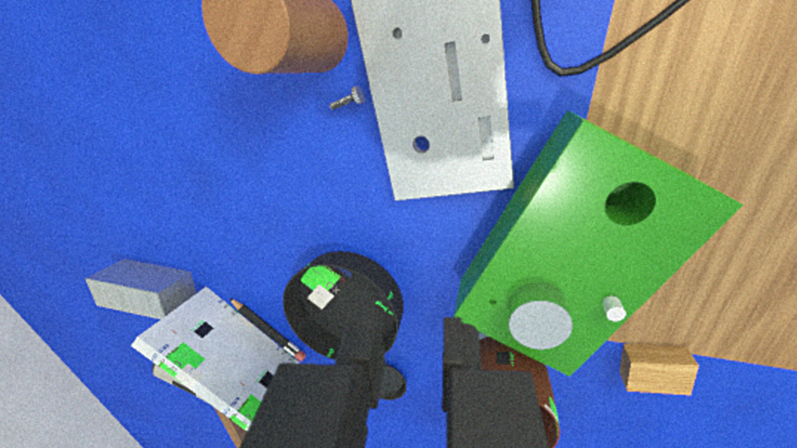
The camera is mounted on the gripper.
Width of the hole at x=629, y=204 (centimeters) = 2.6
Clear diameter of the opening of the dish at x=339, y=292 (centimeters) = 10.6
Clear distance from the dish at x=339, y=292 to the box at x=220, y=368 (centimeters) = 6.3
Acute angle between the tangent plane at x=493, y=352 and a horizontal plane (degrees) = 86
